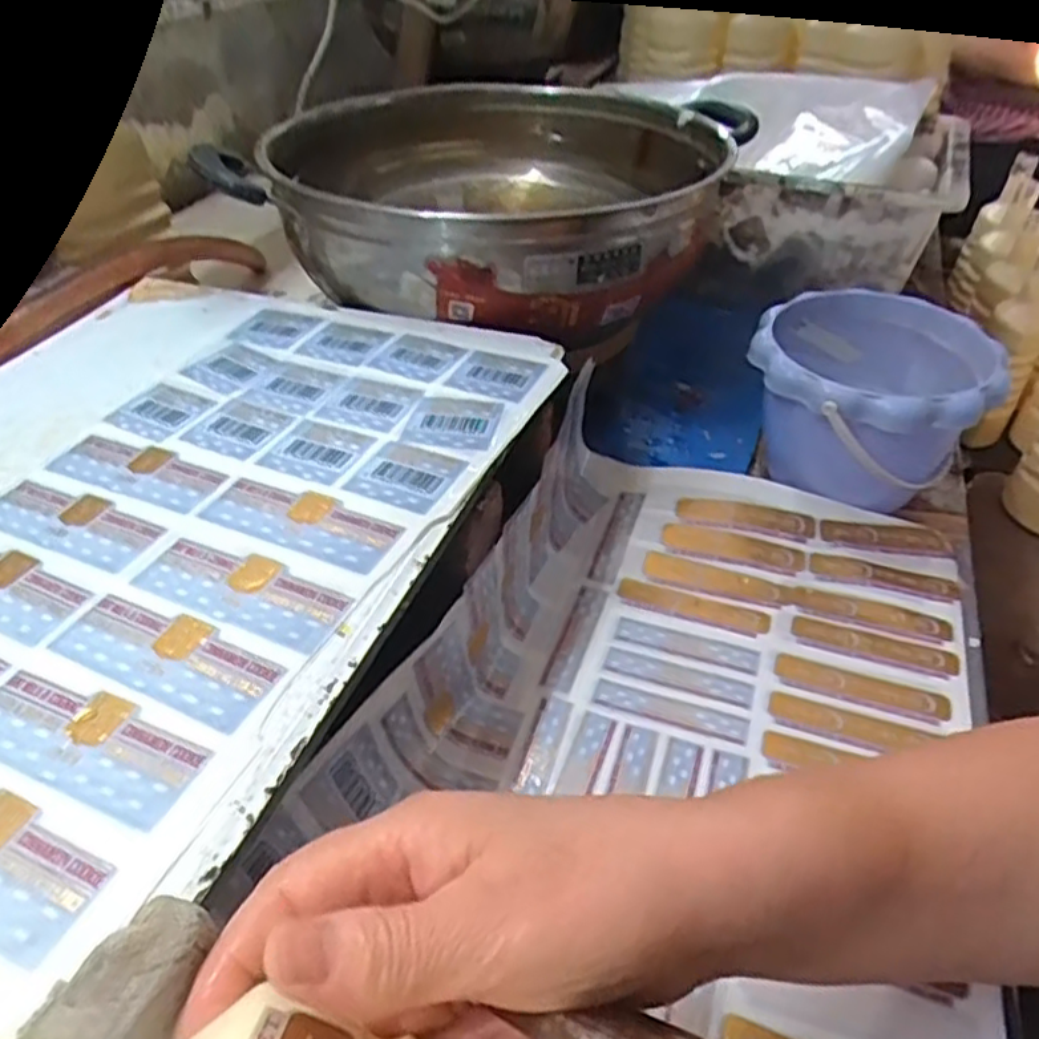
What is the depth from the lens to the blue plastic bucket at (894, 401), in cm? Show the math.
Edges: (749, 364), (1009, 364)
Actual span across the view ≈ 18.4 cm
Span in pixels = 1009 - 749 = 260 px
Focal length ≈ 810 px
Distance from the camera = focal length × actual span / span in pixels = 810 × 18.4 / 260 = 57.3 cm
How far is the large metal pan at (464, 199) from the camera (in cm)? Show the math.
Edges: (191, 149), (708, 242)
Actual span across the view ≈ 39.0 cm
Span in pixels = √((708 - 191)² + (242 - 149)²) = 525 px
Distance from the camera = focal length × actual span / span in pixels = 810 × 39.0 / 525 = 60.2 cm
